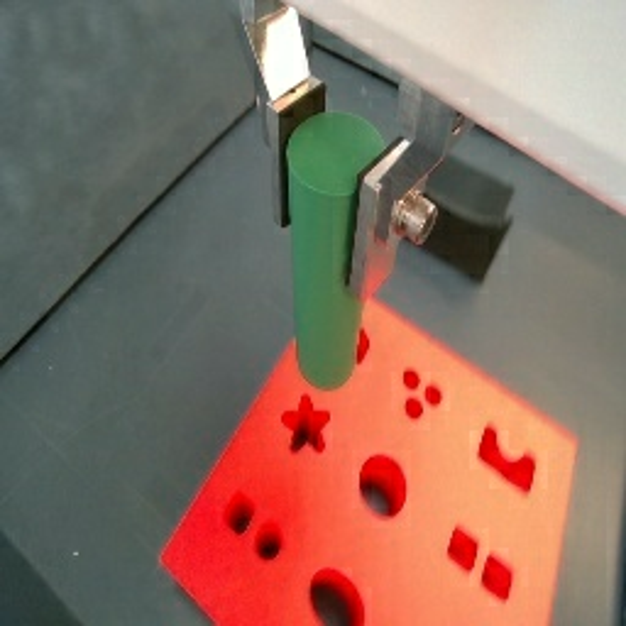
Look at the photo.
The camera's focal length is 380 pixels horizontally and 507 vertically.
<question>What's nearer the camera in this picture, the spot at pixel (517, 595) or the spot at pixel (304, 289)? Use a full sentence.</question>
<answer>Of the spot at pixel (517, 595) and the spot at pixel (304, 289), nearest the camera position is the spot at pixel (304, 289).</answer>
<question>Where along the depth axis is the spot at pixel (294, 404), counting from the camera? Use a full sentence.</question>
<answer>From the look of it, the spot at pixel (294, 404) is 12.0 inches from the camera.</answer>
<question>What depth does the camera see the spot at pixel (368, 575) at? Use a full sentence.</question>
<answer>From the look of it, the spot at pixel (368, 575) is 9.9 inches from the camera.</answer>
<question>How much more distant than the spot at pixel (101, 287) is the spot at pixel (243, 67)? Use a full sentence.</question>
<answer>Along the optical axis, the spot at pixel (243, 67) is offset behind the spot at pixel (101, 287) by 5.5 inches.</answer>
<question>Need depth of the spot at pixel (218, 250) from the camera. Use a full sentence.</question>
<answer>The camera sees the spot at pixel (218, 250) at a depth of 17.2 inches.</answer>
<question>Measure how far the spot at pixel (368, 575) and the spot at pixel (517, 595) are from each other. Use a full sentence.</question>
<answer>The distance separating the spot at pixel (368, 575) and the spot at pixel (517, 595) is roughly 3.9 inches.</answer>
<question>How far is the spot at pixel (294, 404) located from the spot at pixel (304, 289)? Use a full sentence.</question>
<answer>The straight-line distance between the spot at pixel (294, 404) and the spot at pixel (304, 289) is 6.4 inches.</answer>
